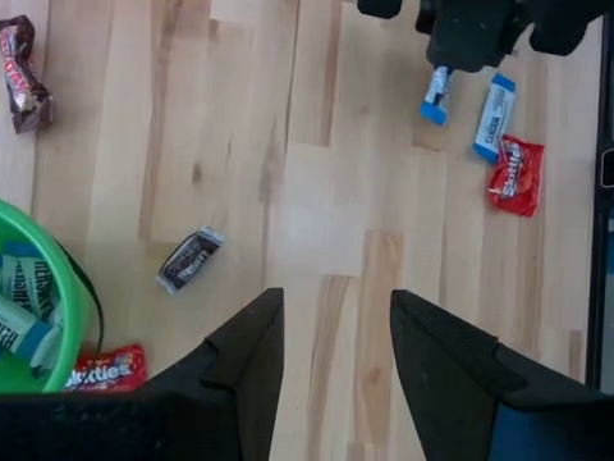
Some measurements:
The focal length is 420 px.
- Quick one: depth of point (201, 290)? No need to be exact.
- approximately 39 cm
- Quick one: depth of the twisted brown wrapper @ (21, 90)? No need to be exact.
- approximately 34 cm
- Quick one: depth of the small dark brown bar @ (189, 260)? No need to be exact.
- approximately 37 cm
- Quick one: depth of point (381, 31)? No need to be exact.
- approximately 44 cm
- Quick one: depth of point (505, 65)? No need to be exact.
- approximately 46 cm
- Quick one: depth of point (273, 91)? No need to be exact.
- approximately 41 cm
